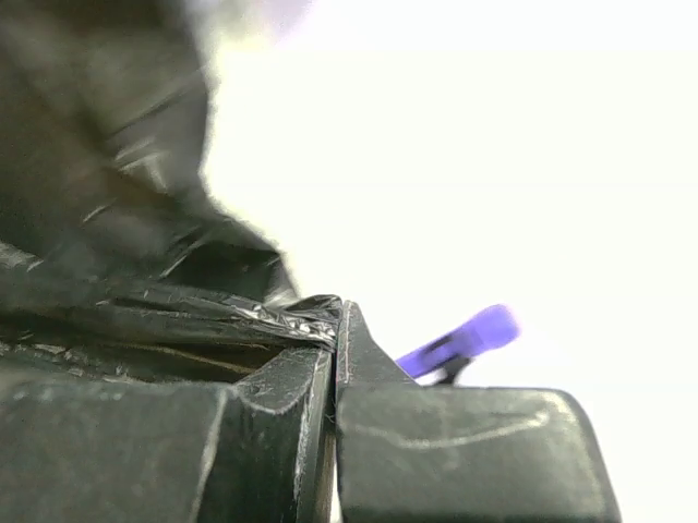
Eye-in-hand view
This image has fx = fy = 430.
camera to point column 308, row 23 distance pls
29.0 in
Find the depth of point column 396, row 347.
29.0 in
how far away is point column 304, row 207 from the camera in this shot
27.6 in
How far does point column 645, row 403 lie from the point of view of this shot?
21.7 in
